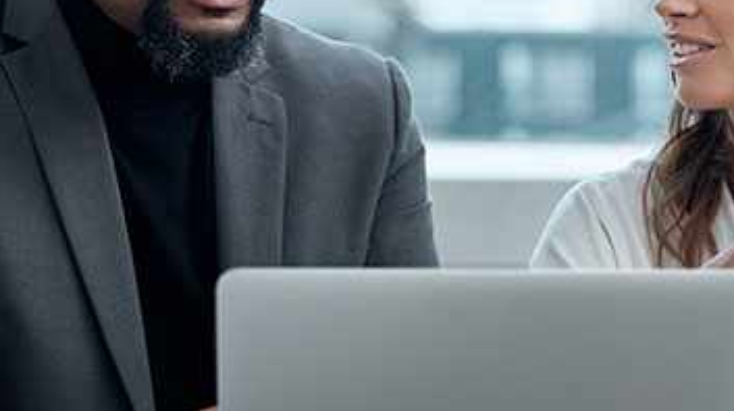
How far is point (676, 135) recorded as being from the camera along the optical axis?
2099 millimetres

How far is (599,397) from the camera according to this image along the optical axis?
1068 millimetres

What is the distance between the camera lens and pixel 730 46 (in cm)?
192

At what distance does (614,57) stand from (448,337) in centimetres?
175

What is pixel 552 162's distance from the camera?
2775 millimetres

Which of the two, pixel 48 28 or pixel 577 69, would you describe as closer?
pixel 48 28

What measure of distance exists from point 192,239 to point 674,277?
1.02m

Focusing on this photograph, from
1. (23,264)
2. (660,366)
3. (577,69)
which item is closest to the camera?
(660,366)

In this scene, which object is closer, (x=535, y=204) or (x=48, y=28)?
(x=48, y=28)

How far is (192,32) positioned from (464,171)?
952 mm

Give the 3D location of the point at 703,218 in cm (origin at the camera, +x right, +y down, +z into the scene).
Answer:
(44, 2, 198)

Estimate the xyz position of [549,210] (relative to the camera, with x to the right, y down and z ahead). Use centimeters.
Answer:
(33, 1, 276)

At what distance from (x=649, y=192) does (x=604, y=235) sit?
106 mm

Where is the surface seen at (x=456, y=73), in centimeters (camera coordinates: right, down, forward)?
(16, -24, 277)

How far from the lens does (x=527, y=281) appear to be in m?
1.07

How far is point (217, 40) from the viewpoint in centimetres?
194

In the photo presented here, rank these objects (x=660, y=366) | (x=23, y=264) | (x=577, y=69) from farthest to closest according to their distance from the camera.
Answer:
1. (x=577, y=69)
2. (x=23, y=264)
3. (x=660, y=366)

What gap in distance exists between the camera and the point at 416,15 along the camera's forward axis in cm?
276

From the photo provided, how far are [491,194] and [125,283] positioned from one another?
105 centimetres

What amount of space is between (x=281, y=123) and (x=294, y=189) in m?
0.09

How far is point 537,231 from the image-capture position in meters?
2.78

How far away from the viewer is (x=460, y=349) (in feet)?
3.53
